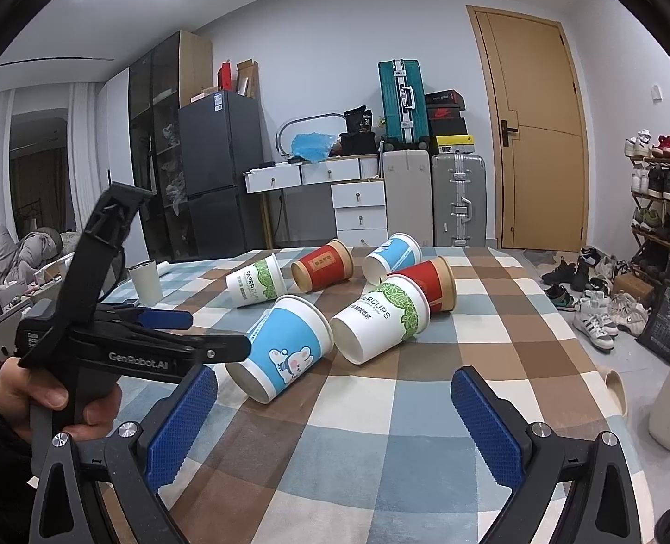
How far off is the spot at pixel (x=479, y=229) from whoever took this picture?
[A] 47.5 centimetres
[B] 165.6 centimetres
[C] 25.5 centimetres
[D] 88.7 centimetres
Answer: B
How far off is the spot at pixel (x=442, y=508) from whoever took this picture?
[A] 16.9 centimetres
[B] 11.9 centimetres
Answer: B
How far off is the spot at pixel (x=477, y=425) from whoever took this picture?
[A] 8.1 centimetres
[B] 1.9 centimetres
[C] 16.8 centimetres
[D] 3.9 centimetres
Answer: A
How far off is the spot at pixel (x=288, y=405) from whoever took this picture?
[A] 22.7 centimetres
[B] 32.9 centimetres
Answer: A
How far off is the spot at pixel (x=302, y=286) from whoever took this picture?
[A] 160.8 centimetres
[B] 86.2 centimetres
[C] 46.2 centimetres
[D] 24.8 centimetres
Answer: C
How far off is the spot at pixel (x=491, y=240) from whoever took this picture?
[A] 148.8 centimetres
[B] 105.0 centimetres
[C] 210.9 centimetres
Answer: C
